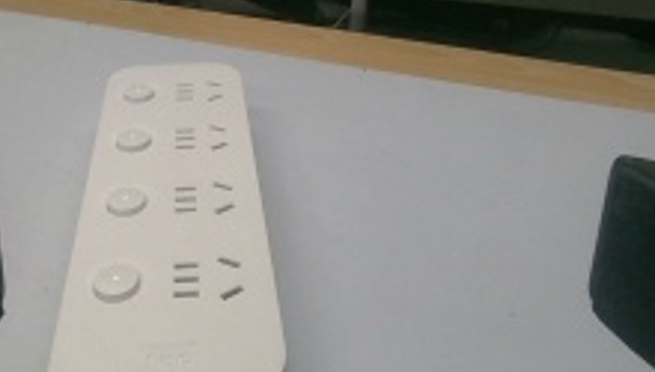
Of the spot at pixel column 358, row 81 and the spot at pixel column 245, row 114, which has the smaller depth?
spot at pixel column 245, row 114
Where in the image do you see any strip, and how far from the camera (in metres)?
column 171, row 242, 0.221 m
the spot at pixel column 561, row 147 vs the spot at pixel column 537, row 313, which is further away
spot at pixel column 561, row 147
